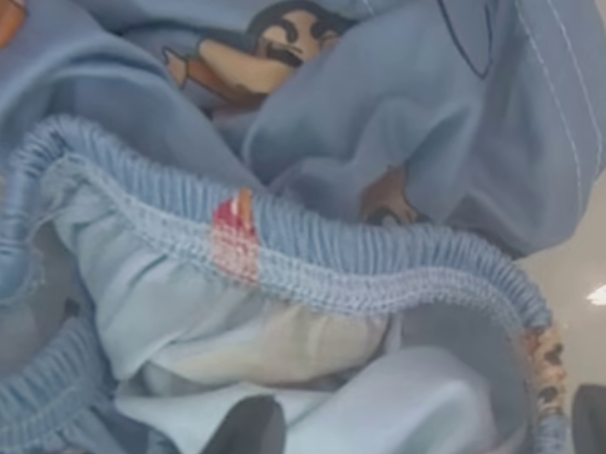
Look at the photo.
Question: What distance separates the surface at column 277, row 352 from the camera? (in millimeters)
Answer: 138 millimeters or so.

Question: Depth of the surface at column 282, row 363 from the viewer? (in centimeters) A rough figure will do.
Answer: It's 14 centimeters away.

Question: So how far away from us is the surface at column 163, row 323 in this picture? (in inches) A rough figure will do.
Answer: It's 6 inches away.

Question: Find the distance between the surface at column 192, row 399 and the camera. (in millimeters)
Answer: The camera is 138 millimeters from the surface at column 192, row 399.

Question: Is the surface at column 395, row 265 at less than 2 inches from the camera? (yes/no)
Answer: No

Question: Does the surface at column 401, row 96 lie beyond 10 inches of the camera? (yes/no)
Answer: No

